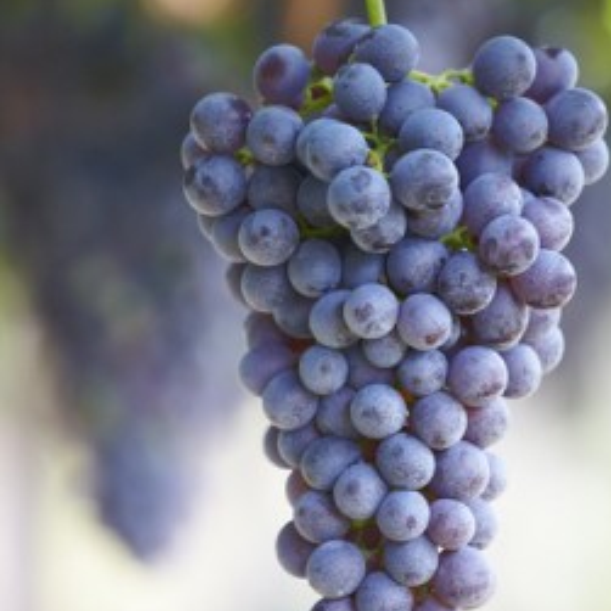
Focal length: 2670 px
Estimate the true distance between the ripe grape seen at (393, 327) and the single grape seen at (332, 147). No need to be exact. The actual distance between the ripe grape seen at (393, 327) and the single grape seen at (332, 147) is close to 4cm.
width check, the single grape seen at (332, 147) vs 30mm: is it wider No.
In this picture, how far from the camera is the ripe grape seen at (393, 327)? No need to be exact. The estimated depth of the ripe grape seen at (393, 327) from the camera is 61cm.
